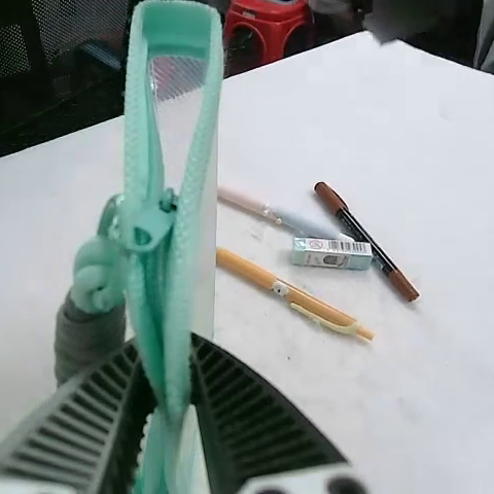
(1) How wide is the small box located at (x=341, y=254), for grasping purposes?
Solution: 2.2 cm
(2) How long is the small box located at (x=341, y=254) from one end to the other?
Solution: 6.0 cm
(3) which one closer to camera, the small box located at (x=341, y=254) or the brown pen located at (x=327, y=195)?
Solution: the small box
